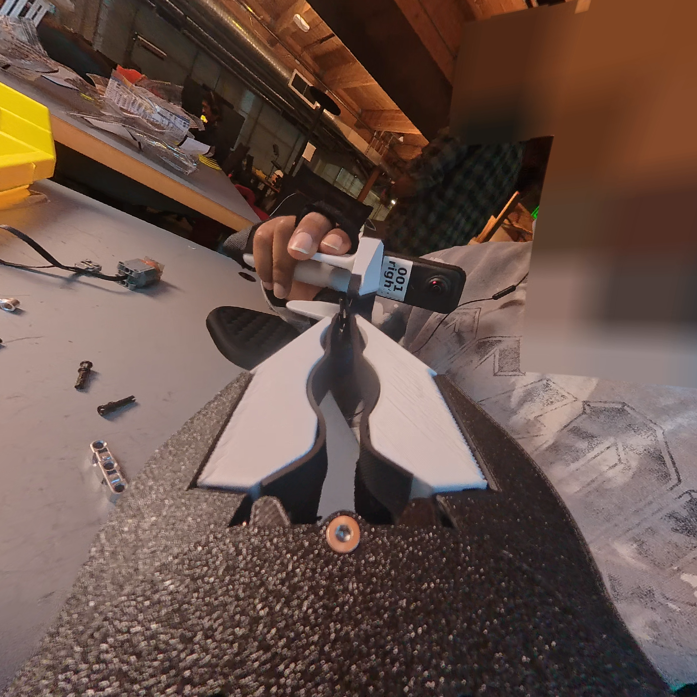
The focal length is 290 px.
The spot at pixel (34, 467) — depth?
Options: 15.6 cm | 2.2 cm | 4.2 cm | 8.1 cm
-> 15.6 cm
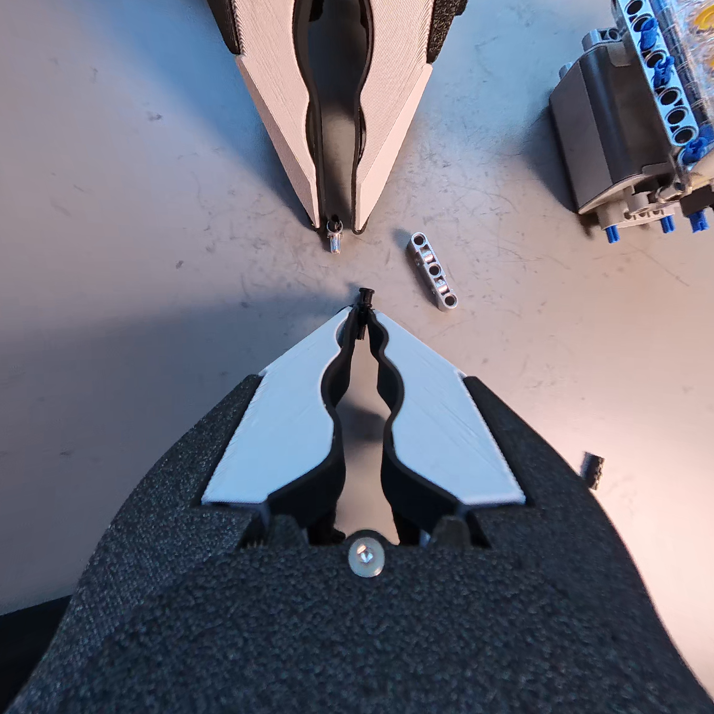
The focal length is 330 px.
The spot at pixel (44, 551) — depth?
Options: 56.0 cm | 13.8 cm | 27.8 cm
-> 13.8 cm
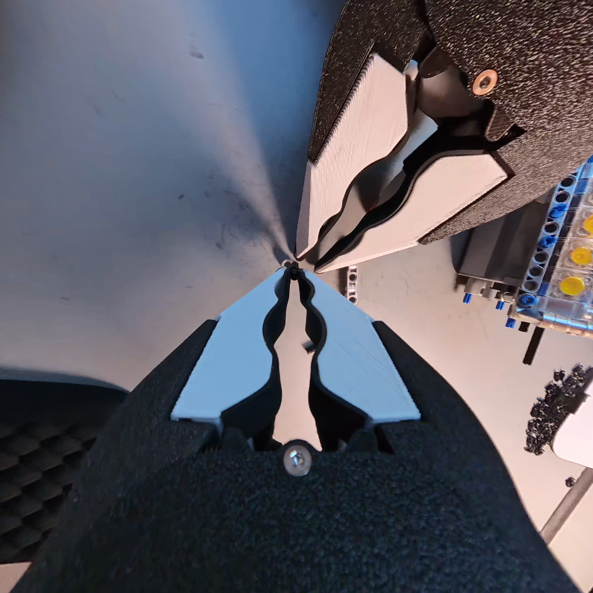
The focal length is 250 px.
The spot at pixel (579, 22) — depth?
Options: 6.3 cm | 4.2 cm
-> 6.3 cm
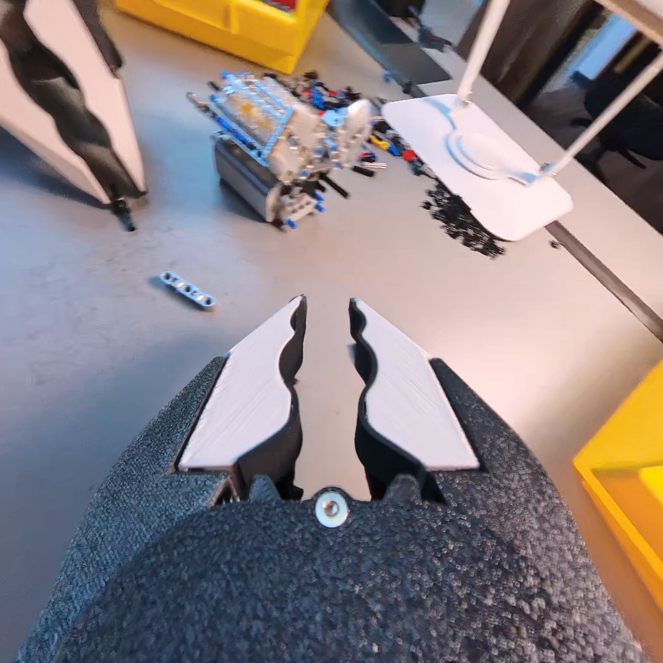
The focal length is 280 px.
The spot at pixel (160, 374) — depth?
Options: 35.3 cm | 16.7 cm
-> 16.7 cm
